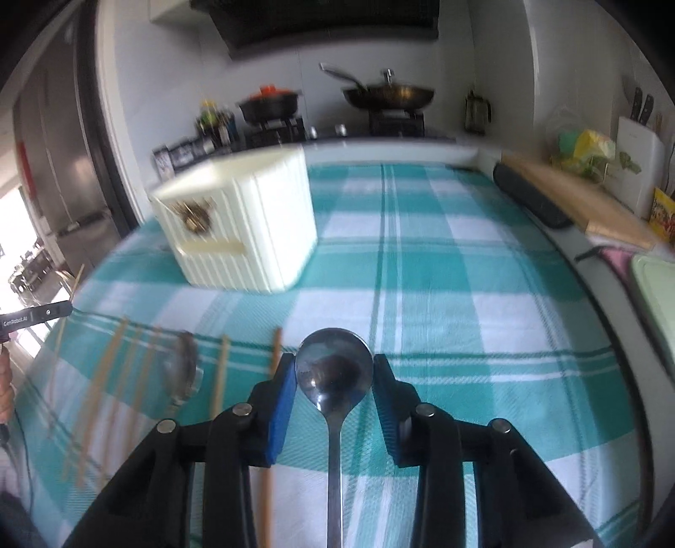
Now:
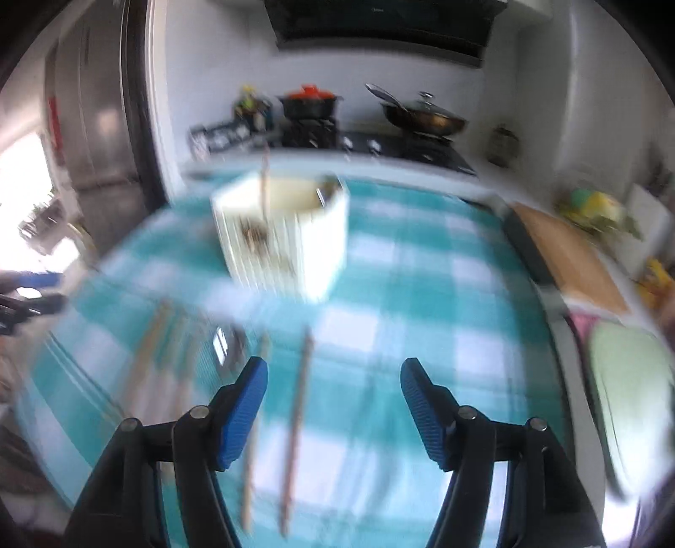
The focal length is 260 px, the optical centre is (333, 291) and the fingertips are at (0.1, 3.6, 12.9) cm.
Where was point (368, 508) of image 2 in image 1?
out of view
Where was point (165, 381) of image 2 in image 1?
[119, 409]
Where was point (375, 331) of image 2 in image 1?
[364, 307]
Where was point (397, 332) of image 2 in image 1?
[392, 304]
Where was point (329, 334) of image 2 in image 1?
[303, 320]
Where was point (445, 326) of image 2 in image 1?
[454, 289]
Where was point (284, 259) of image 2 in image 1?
[233, 241]
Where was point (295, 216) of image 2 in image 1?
[233, 181]
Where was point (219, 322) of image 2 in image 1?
[173, 331]
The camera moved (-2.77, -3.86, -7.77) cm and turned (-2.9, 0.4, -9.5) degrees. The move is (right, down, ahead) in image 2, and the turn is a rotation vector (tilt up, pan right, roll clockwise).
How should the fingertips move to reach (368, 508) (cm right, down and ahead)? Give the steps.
In image 1: out of view, so can't triangulate
Depth by eye ~ 17.0 cm
Right of the camera ~ 3.2 cm
Down from the camera ~ 19.4 cm
Offset = (right, down, depth) - fingertips = (3.2, 19.4, 17.0) - (0.1, 3.6, 12.9) = (3.1, 15.8, 4.1) cm
Between the fingers? no
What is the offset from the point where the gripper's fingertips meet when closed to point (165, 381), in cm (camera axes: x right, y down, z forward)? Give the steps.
In image 1: (119, 409)
Lens distortion: too large to triangulate
Depth by eye ~ 25.1 cm
Right of the camera ~ -20.1 cm
Down from the camera ~ 10.8 cm
Offset = (right, down, depth) - fingertips = (-20.1, 10.8, 25.1) - (0.1, 3.6, 12.9) = (-20.2, 7.2, 12.2) cm
Between the fingers? no
